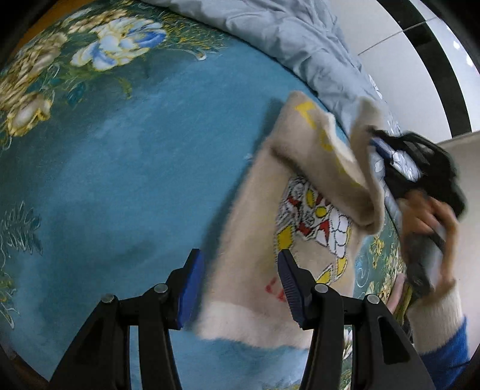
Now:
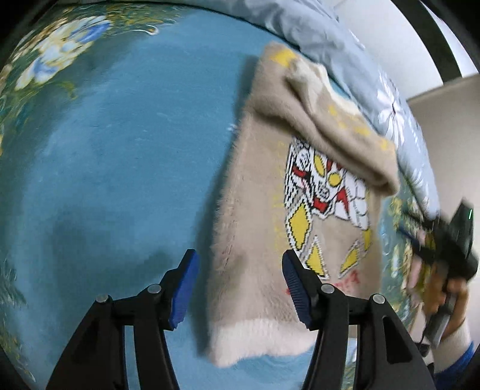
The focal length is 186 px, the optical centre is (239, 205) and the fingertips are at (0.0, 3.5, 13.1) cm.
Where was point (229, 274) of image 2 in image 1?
[225, 268]
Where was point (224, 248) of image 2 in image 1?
[224, 250]
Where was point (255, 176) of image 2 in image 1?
[258, 198]
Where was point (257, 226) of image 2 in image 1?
[252, 236]
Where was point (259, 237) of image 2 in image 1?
[252, 244]
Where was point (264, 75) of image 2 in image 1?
[286, 122]
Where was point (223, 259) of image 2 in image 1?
[221, 258]
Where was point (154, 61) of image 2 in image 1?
[198, 85]
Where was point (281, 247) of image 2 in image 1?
[268, 254]
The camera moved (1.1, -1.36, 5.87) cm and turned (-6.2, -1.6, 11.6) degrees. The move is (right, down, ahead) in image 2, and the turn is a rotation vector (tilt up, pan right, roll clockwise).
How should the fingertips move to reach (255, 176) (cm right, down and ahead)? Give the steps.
Same point in image 1: (258, 198)
Lens distortion: small
With the camera's turn undone = (258, 198) rotated by (6.2, 1.6, -11.6) degrees = (260, 173)
Disparity in x = 260 - 255 = 5 px, too small to triangulate
Estimated depth: about 19.1 cm
Right of the camera = (x - centre x) * depth / focal length = (255 - 239) * 19.1 / 186 = 1.6 cm
Down from the camera = (y - centre y) * depth / focal length = (176 - 205) * 19.1 / 186 = -3.0 cm
Offset = (right, down, depth) - fingertips = (1.6, -3.0, 19.1) - (0.0, 3.5, 13.1) = (1.6, -6.5, 6.0) cm
Would closing now pinch that exact spot? no
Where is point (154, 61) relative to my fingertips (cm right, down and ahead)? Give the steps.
Same point in image 1: (198, 85)
Lens distortion: too large to triangulate
Estimated depth: about 16.3 cm
Right of the camera: about -10.7 cm
Down from the camera: about -18.2 cm
Offset = (right, down, depth) - fingertips = (-10.7, -18.2, 16.3) - (0.0, 3.5, 13.1) = (-10.7, -21.7, 3.2) cm
Would closing now pinch that exact spot? no
